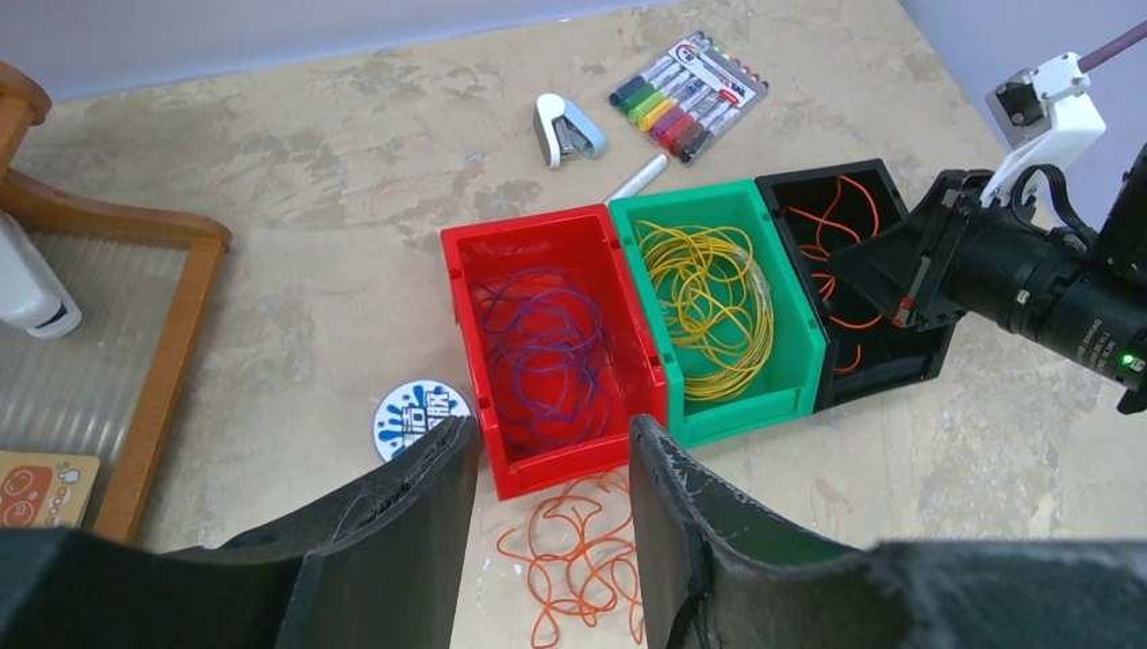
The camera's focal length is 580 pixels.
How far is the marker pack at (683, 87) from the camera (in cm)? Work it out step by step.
Physical size ≈ 10.2 cm
Opposite edges: (657, 59), (725, 133)
Apparent size = √((725 - 657)² + (133 - 59)²) = 100 px
Depth = focal length · physical size / apparent size = 580 · 10.2 / 100 = 59.2 cm
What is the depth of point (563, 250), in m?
0.439
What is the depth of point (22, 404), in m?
0.380
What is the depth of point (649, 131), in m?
0.542
